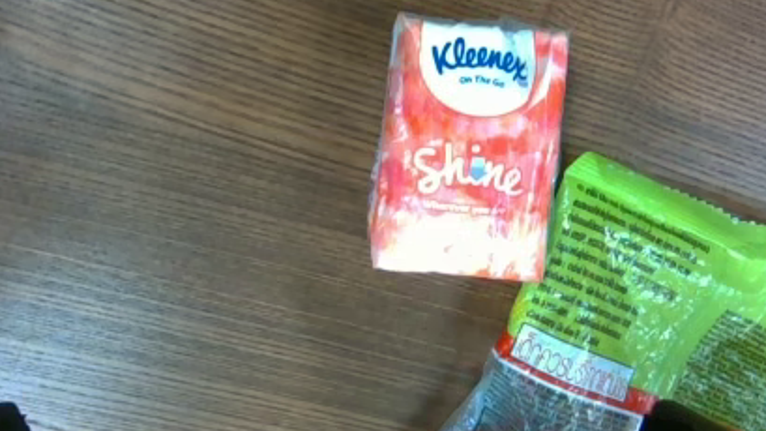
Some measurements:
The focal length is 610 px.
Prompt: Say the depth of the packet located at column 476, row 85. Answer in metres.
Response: 0.171

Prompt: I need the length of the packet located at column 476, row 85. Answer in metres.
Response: 0.072

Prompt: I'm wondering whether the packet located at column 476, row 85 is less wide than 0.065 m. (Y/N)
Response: Y

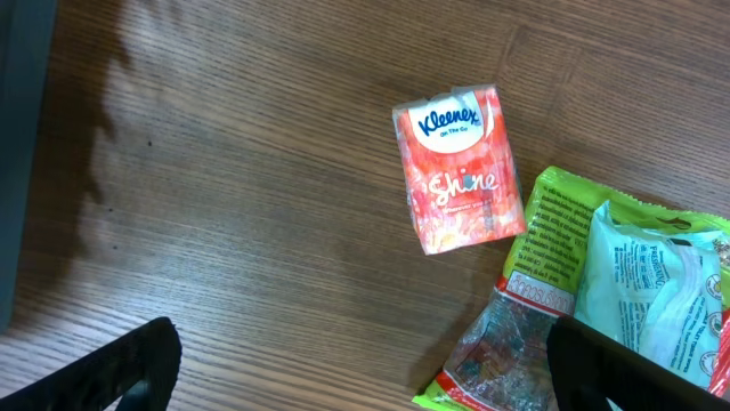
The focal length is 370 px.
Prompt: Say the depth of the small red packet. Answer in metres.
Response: 0.180

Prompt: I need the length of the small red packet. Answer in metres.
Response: 0.074

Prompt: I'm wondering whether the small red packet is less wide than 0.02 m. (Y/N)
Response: N

